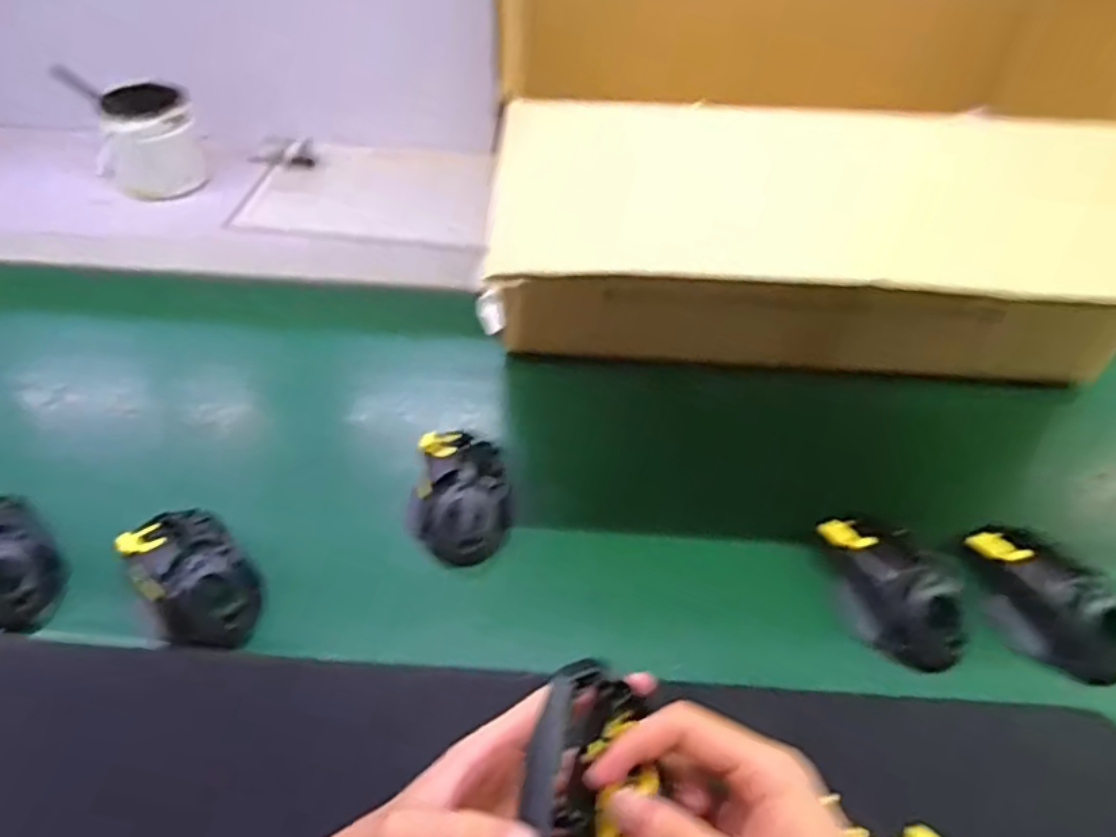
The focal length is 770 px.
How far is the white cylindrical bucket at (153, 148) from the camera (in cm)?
84.3
